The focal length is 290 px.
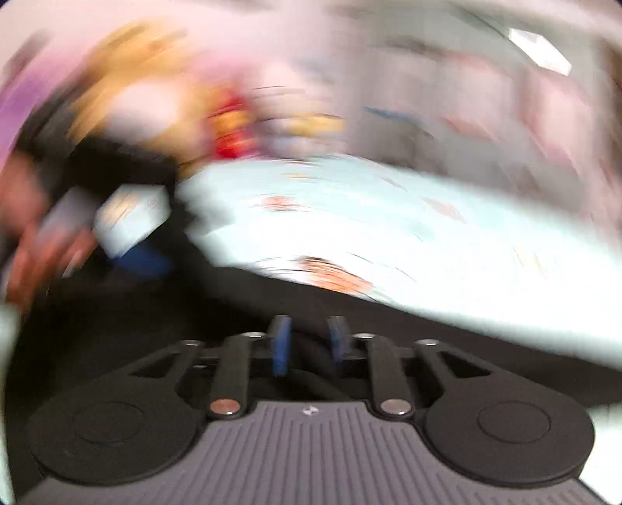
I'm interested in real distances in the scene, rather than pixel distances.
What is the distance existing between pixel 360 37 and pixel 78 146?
2.63 m

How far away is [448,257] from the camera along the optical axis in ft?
1.49

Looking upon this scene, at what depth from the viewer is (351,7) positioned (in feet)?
5.46

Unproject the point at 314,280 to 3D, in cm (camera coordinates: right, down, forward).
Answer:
(0.1, 3.0, 34.1)

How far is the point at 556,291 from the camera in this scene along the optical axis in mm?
374

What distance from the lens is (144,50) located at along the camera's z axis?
2.036 ft

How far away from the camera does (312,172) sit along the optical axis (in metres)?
1.06

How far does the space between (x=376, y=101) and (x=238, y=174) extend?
6.240 ft

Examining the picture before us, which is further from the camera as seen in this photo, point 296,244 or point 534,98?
point 534,98

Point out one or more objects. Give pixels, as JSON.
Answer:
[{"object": "black garment", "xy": [234, 303]}]

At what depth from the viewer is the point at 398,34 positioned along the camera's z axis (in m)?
1.91

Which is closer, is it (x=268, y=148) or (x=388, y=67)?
(x=268, y=148)

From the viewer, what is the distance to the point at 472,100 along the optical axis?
1763mm

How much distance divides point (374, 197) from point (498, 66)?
6.346 ft

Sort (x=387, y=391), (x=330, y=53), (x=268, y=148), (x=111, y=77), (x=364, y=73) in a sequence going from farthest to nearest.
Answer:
(x=364, y=73)
(x=330, y=53)
(x=268, y=148)
(x=111, y=77)
(x=387, y=391)

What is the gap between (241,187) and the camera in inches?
28.78

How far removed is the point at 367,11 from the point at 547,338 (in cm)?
293.4

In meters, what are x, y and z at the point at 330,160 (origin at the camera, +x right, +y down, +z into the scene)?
(0.089, -0.477, 1.423)
